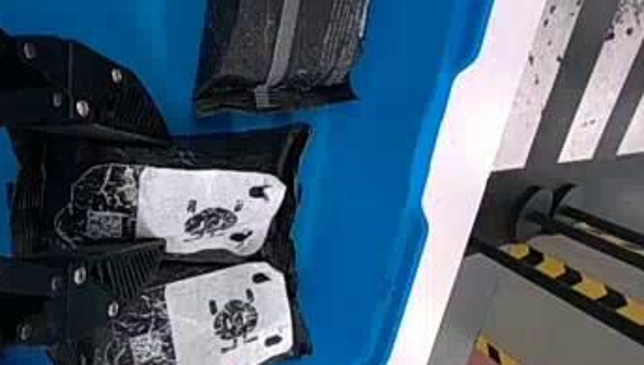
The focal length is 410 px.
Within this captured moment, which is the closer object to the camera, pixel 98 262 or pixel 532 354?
pixel 98 262

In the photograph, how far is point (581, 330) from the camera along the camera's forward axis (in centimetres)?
203.7

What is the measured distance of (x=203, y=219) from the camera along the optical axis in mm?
180

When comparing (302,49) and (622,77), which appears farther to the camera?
(622,77)

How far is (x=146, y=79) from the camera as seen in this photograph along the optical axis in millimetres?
188

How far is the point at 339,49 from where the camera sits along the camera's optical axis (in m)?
0.19

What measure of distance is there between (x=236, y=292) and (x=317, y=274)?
0.08 metres

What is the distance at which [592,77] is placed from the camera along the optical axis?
82.30 inches

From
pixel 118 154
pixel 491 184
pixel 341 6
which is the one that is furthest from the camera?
pixel 491 184

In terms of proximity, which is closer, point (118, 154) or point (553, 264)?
point (118, 154)

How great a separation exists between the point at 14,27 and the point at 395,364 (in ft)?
1.42

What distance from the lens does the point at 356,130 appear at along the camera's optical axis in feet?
0.77

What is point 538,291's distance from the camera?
7.199 feet

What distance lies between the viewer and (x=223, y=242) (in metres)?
0.19

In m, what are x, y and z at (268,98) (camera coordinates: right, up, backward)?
(-0.027, 0.042, -0.203)

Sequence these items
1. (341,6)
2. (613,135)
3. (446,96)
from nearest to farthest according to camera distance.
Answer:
1. (341,6)
2. (446,96)
3. (613,135)

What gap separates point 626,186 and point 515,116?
70.05 inches

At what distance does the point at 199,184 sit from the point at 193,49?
0.07 meters

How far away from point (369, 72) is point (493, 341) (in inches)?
101.91

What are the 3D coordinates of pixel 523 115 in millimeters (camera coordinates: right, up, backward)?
(886, 298, -1854)

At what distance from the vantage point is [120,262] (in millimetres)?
134

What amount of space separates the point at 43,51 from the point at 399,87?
6.20 inches

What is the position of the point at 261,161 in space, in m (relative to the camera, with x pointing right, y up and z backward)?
(-0.028, 0.009, -0.186)
